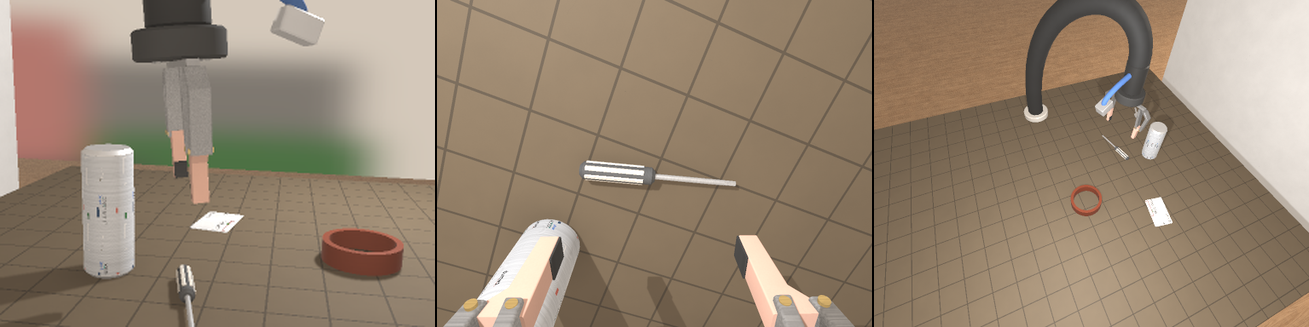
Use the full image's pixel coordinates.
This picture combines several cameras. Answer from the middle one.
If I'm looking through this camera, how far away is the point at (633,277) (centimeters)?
29.5 cm

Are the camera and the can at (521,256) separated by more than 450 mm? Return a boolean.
false

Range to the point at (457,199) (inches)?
10.3 in

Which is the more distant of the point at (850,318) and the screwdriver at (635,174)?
the point at (850,318)

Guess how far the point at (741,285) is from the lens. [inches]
11.9 in

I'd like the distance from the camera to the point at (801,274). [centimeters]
30.1 cm

